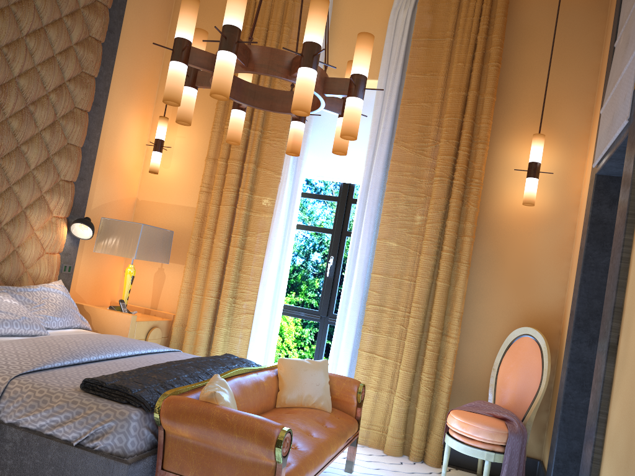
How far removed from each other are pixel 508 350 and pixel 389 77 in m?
2.39

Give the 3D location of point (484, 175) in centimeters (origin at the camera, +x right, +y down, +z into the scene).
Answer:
(133, -59, 438)

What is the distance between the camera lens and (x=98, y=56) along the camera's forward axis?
4.45 meters

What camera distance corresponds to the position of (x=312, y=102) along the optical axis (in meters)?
3.07

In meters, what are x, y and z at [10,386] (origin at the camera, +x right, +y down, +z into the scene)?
(-1.42, 0.63, 2.55)

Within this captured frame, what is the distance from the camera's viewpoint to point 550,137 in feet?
14.0

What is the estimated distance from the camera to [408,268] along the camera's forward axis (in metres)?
4.35

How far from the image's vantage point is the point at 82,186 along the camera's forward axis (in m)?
4.56

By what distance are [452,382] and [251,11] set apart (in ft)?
12.0

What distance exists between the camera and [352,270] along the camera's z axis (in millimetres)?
4538

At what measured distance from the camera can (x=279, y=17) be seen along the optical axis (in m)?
4.86

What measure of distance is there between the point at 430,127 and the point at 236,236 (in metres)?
1.85

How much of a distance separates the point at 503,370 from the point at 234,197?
8.55 ft

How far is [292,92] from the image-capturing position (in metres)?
3.18

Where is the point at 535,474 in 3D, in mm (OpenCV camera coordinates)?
(1599, 1650, 4032)

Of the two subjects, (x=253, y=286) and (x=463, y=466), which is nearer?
(x=463, y=466)

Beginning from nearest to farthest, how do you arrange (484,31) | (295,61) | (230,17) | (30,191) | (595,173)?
(230,17)
(295,61)
(595,173)
(30,191)
(484,31)

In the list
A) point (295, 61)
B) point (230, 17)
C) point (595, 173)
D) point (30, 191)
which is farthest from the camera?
point (30, 191)

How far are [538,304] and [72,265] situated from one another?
375 cm

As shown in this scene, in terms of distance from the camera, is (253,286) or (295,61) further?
(253,286)

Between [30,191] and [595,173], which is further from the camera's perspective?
[30,191]

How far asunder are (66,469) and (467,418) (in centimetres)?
243

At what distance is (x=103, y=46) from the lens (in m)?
4.55
